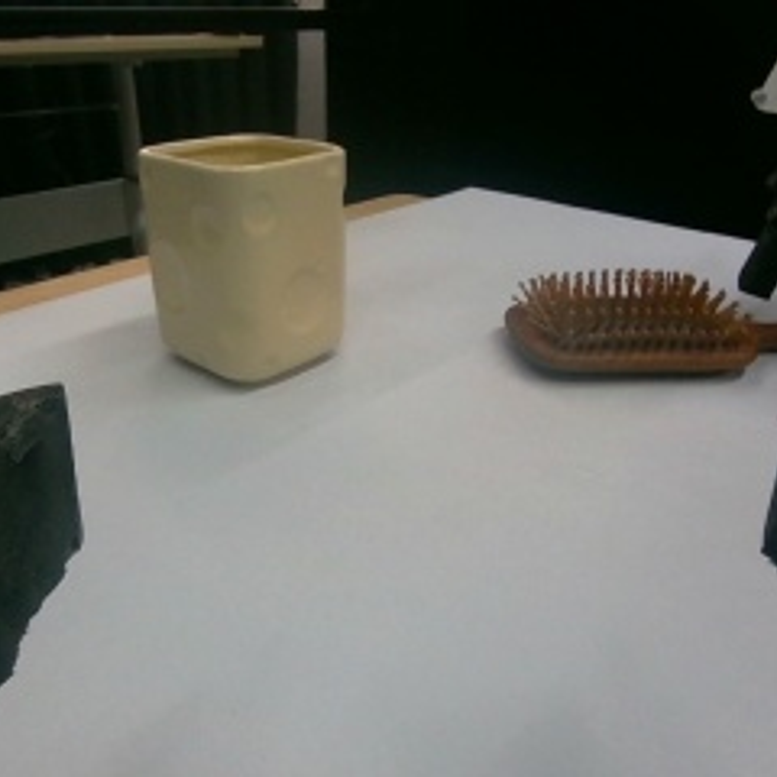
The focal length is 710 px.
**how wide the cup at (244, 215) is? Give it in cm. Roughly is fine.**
10 cm.

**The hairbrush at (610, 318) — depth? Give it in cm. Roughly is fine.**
38 cm.

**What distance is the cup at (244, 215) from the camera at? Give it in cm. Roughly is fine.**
31 cm.

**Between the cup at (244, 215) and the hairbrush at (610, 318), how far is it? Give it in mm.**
206 mm.

